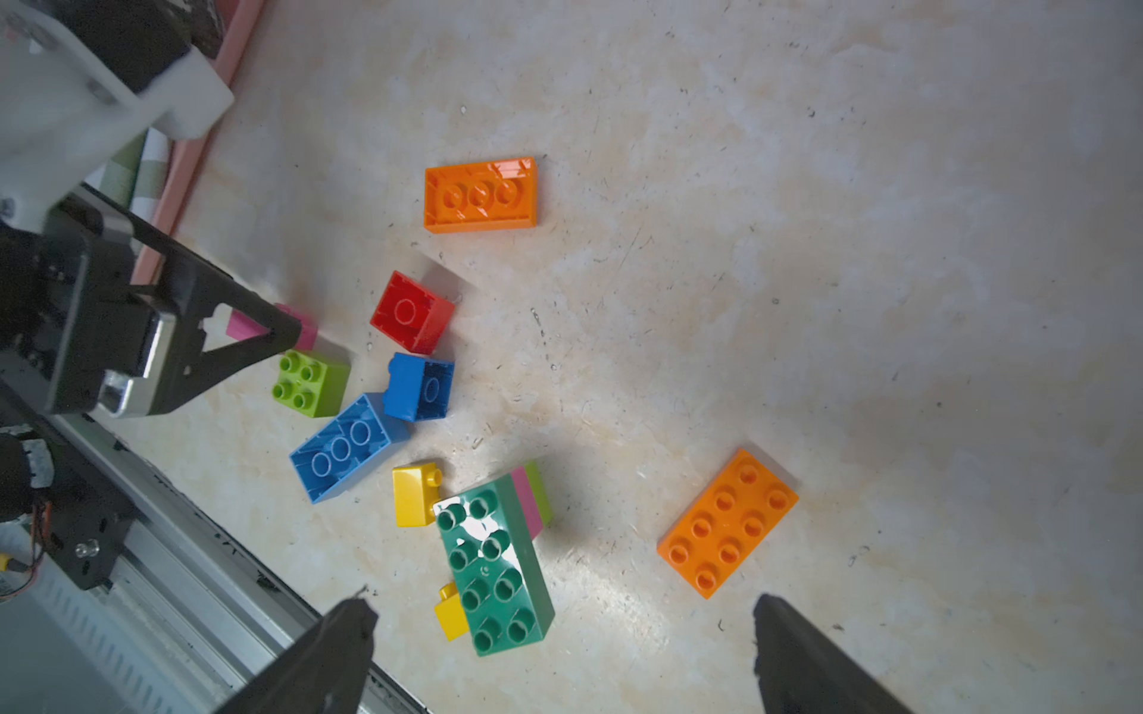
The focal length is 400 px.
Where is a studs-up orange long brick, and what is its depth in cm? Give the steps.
Location: (748, 499)
Opposite edges: (680, 574), (771, 472)
Apparent size = sqrt((771 - 680)^2 + (574 - 472)^2) = 137 px
Physical size: about 6.2 cm
Distance = focal length * physical size / apparent size = 400 * 6.2 / 137 = 18.1 cm
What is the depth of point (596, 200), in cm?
21.3
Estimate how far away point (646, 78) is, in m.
0.207
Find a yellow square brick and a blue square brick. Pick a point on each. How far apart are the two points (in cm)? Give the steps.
Yellow square brick: at (414, 479), depth: about 22.3 cm
Blue square brick: at (418, 390), depth: about 20.5 cm
Offset across the image: about 4.7 cm
Depth offset = 22.3 - 20.5 = 1.8 cm
Straight-line distance = sqrt(offset across the image^2 + depth offset^2) = sqrt(4.7^2 + 1.8^2) = 5.0 cm
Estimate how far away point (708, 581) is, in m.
0.190
